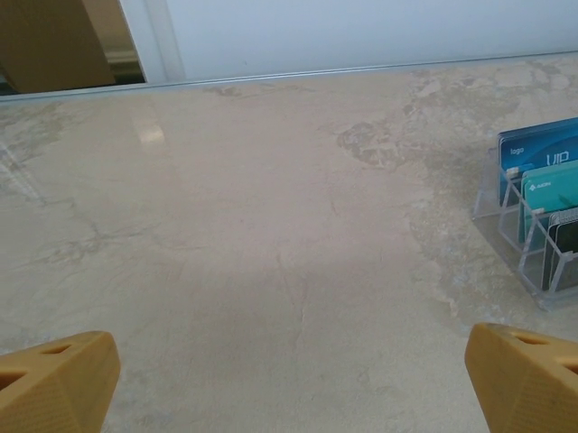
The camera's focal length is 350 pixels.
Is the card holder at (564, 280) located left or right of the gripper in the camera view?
Right
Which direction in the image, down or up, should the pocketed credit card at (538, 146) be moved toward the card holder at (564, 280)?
Down
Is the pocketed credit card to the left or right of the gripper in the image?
Right
